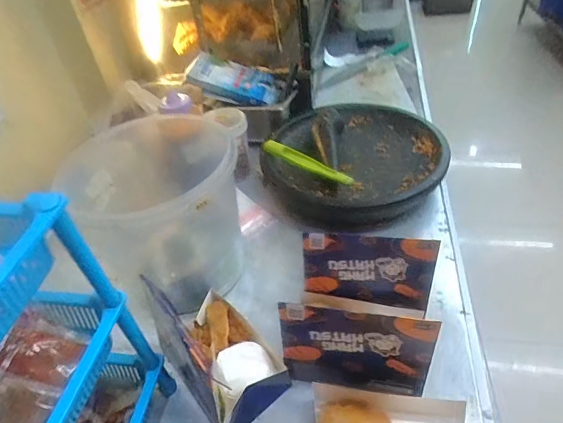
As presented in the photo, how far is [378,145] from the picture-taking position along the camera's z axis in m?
0.837

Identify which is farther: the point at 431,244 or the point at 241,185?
the point at 241,185

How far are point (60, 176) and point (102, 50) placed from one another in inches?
21.74

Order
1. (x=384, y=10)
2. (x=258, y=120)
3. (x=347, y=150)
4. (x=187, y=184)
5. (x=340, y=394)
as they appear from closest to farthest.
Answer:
(x=340, y=394) → (x=187, y=184) → (x=347, y=150) → (x=258, y=120) → (x=384, y=10)

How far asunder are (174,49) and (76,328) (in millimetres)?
768

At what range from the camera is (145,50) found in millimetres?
1019

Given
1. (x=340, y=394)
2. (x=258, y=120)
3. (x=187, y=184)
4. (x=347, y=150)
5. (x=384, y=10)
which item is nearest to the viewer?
(x=340, y=394)

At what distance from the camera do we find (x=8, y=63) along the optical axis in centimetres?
85.8

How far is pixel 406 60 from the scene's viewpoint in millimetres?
1220

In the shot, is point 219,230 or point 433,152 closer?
point 219,230

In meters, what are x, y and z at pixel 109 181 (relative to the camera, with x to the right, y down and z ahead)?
(-0.281, -0.049, 0.650)

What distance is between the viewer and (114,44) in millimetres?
998

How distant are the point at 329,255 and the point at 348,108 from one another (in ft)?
1.672

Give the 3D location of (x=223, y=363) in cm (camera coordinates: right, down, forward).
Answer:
(-7.6, 19.8, 51.6)

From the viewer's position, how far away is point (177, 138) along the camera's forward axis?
708 millimetres

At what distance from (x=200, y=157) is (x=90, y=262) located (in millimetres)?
384

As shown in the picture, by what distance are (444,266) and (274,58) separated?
61.1 centimetres

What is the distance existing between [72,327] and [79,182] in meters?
0.249

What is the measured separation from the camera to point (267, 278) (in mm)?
669

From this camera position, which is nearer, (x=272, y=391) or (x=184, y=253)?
(x=272, y=391)

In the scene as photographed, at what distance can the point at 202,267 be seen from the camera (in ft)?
2.104

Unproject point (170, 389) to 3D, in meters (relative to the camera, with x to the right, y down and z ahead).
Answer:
(-0.152, 0.243, 0.543)

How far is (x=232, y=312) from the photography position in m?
0.580
